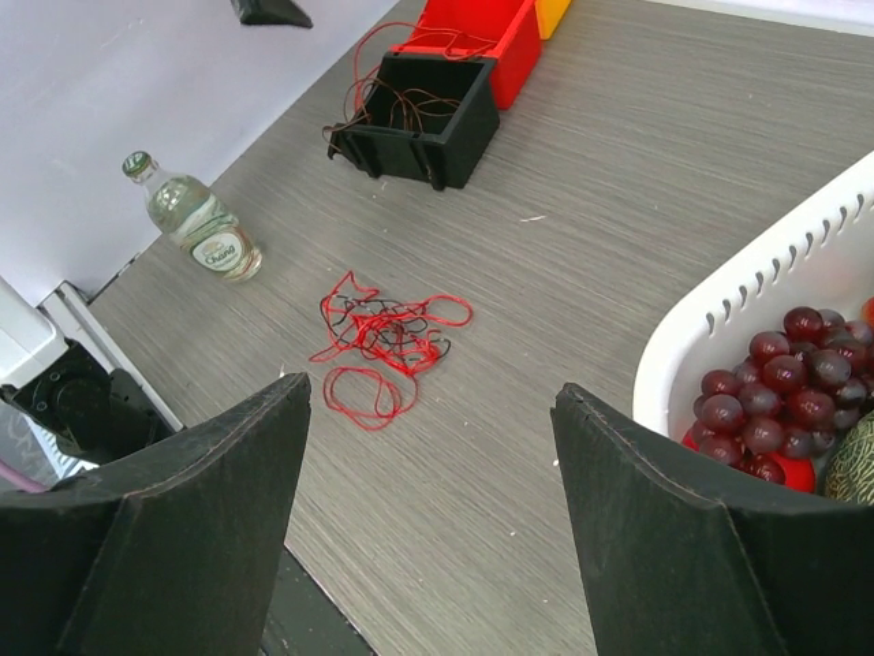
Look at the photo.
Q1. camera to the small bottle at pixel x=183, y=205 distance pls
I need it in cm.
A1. The distance from the camera to the small bottle at pixel x=183, y=205 is 51.6 centimetres.

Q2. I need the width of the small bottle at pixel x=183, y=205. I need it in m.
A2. The small bottle at pixel x=183, y=205 has a width of 0.062 metres.

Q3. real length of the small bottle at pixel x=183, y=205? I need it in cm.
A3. The estimated length of the small bottle at pixel x=183, y=205 is 16.6 centimetres.

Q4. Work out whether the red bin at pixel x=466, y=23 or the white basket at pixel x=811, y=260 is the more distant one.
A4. As for the red bin at pixel x=466, y=23 and the white basket at pixel x=811, y=260, the farther away is the red bin.

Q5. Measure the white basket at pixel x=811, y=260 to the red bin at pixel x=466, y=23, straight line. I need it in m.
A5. A string stretched from the white basket at pixel x=811, y=260 to the red bin at pixel x=466, y=23 would measure 0.516 metres.

